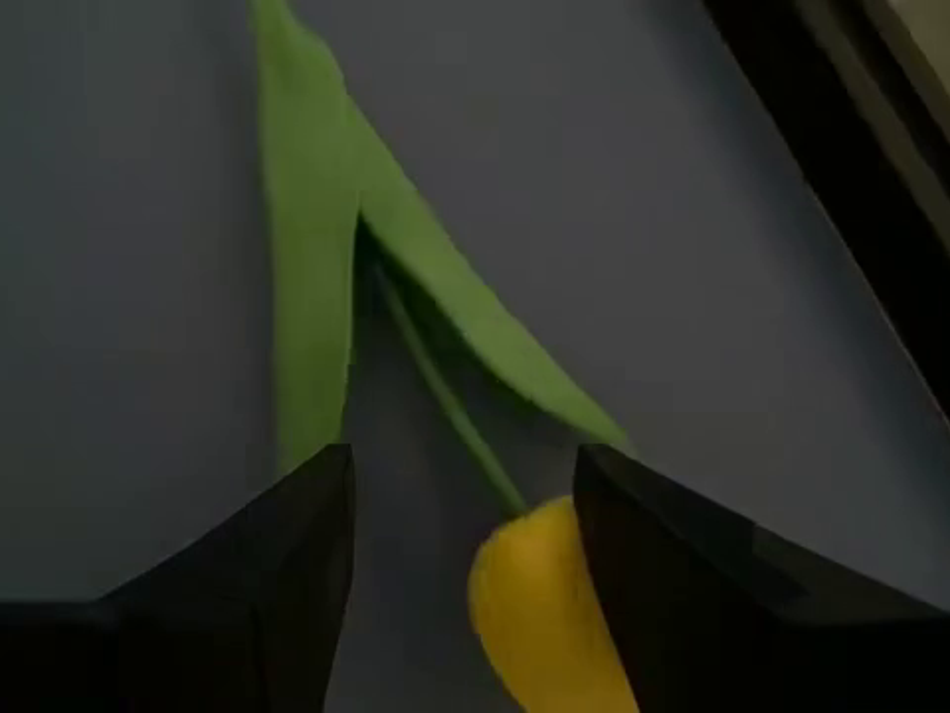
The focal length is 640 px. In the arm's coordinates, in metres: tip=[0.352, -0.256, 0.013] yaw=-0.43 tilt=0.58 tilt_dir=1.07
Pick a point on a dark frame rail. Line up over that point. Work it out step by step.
Dark frame rail: pixel (879, 218)
Spot straight below the gripper: (464, 471)
Offset right in the image ≈ 0.088 m
Offset up in the image ≈ 0.053 m
Image right, in the arm's axes = (cos(yaw), sin(yaw)) = (cos(-0.43), sin(-0.43)) = (0.909, -0.417)
Image up, in the arm's axes = (-sin(yaw), cos(yaw)) = (0.417, 0.909)
Move = offset right * image right + offset up * image up = 0.088 * (0.909, -0.417) + 0.053 * (0.417, 0.909) = (0.102, 0.011) m
Goal = tip + move = (0.352, -0.256) + (0.102, 0.011) = (0.454, -0.245) m
Distance to move = sqrt(0.102^2 + 0.011^2) = 0.103 m
Already lined up (within 0.02 m)? 0.103 >= 0.02, so no
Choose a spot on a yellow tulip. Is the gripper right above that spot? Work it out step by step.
Yellow tulip: pixel (539, 607)
Spot straight below the gripper: (464, 471)
Offset right in the image ≈ 0.007 m
Offset up in the image ≈ -0.021 m
Image right, in the arm's axes = (cos(yaw), sin(yaw)) = (cos(-0.43), sin(-0.43)) = (0.909, -0.417)
Image up, in the arm's axes = (-sin(yaw), cos(yaw)) = (0.417, 0.909)
Move = offset right * image right + offset up * image up = 0.007 * (0.909, -0.417) + (-0.021) * (0.417, 0.909) = (-0.002, -0.022) m
Goal = tip + move = (0.352, -0.256) + (-0.002, -0.022) = (0.350, -0.278) m
Distance to move = sqrt((-0.002)^2 + (-0.022)^2) = 0.022 m
Lined up (within 0.02 m)? 0.022 >= 0.02, so no
